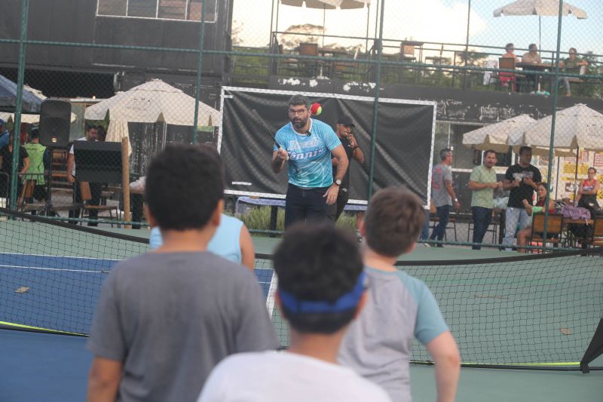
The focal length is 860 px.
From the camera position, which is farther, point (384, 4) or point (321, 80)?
point (321, 80)

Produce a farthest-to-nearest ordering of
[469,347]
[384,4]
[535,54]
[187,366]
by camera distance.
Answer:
[535,54], [384,4], [469,347], [187,366]

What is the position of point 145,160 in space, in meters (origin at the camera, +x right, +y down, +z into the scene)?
(-3.75, -0.98, 20.80)

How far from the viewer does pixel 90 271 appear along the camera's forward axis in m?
9.03

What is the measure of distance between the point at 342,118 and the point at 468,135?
845 cm

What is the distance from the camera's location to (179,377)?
7.40ft

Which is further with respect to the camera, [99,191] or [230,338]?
[99,191]

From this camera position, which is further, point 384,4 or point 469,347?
point 384,4

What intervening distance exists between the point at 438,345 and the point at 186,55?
20.5m

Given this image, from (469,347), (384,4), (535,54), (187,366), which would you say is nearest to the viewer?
(187,366)

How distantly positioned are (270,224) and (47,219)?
8.73 meters

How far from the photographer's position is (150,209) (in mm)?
2355

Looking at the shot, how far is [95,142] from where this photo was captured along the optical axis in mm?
13164

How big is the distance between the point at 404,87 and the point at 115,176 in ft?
36.2

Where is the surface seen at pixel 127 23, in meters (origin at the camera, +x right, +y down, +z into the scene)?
(-4.59, -4.70, 22.83)

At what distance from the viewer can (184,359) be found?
7.39ft

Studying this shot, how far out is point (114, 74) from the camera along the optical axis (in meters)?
22.5

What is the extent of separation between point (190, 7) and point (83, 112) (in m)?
4.41

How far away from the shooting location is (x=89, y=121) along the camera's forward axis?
2502cm

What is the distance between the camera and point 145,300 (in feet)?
7.32

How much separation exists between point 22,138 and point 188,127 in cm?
411

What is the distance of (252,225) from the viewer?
47.3 ft

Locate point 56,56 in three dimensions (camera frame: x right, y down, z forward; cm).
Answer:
(-645, -381, 2278)
